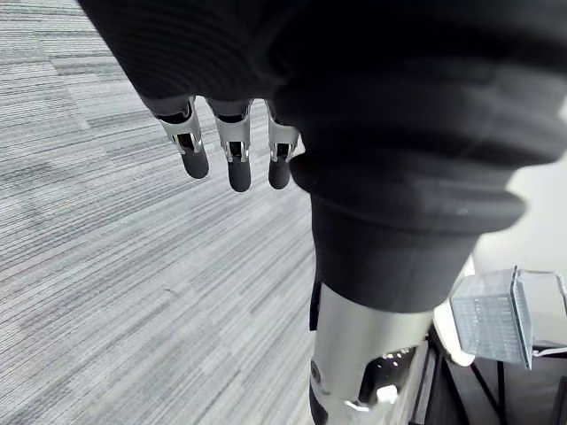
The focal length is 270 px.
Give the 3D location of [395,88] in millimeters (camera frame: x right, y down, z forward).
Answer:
(21, -26, 52)

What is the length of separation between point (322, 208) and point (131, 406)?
2.327 ft

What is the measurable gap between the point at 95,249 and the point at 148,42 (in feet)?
2.074

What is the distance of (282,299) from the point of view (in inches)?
35.54

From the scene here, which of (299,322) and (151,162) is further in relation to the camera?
(299,322)

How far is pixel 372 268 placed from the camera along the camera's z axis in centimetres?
6.4

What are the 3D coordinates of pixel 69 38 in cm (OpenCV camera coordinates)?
(-49.6, -41.3, 60.7)

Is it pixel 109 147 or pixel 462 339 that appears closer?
pixel 109 147

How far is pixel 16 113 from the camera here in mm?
520

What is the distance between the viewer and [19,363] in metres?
0.458

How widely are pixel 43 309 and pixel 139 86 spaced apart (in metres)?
0.608

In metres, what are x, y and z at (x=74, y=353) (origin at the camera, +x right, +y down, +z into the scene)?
(-0.406, 0.252, 0.512)

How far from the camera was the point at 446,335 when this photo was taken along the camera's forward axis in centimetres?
97.4

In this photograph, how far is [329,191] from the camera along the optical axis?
0.062 meters

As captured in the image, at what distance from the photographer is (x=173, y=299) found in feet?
2.153

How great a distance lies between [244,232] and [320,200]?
2.592 feet

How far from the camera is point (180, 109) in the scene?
0.107m

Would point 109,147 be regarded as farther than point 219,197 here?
No

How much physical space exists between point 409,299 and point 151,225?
69.2 cm

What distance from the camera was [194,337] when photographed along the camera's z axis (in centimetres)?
67.5

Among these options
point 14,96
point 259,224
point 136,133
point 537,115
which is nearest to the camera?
point 537,115

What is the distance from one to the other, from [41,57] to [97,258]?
44.0cm

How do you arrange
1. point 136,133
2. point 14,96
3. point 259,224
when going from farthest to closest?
1. point 259,224
2. point 136,133
3. point 14,96
